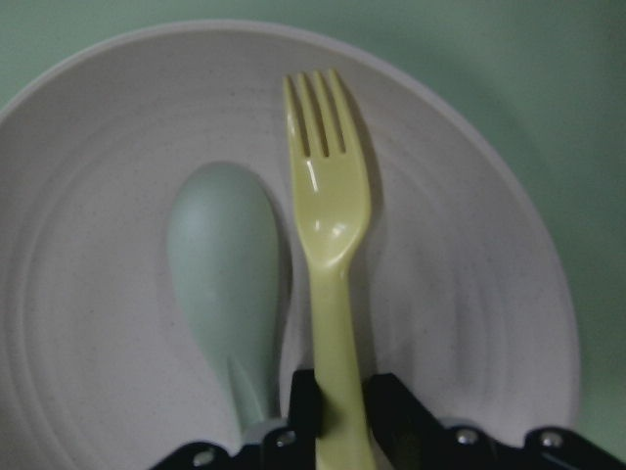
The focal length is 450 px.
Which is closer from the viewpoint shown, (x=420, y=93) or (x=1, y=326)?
(x=420, y=93)

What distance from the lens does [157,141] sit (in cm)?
14.6

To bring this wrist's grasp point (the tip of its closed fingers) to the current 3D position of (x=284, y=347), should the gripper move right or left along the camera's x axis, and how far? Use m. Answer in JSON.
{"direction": "left", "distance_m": 0.022}

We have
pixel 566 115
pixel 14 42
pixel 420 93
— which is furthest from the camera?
pixel 14 42

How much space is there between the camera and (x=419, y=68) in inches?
5.44

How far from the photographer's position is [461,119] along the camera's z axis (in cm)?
11.2

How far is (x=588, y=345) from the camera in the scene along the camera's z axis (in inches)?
5.59

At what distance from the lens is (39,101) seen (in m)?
0.13

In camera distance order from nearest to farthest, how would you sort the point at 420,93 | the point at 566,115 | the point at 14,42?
the point at 420,93 < the point at 566,115 < the point at 14,42

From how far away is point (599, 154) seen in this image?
0.440ft

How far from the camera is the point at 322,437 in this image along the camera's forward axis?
14.1cm

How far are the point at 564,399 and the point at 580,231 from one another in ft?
0.17

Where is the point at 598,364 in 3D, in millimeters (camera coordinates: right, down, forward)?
(89, 40, 142)

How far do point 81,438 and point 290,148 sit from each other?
132mm

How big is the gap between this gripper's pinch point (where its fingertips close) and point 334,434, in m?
0.02

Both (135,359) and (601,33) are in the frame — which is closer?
(601,33)

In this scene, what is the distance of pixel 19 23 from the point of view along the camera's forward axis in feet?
0.51

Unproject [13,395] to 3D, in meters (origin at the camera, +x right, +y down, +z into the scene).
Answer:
(-0.108, 0.057, 0.162)

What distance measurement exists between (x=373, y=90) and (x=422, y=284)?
6.1 centimetres

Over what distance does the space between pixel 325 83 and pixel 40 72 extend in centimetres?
10.3

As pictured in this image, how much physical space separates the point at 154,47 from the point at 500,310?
123 millimetres

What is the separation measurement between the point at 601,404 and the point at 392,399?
0.07 meters

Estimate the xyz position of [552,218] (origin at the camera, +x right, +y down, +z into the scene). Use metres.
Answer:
(0.073, -0.005, 0.139)

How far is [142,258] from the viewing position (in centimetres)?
15.6

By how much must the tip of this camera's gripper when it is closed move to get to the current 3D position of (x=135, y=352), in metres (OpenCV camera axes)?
(-0.076, -0.017, 0.001)

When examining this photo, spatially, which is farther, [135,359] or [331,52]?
[135,359]
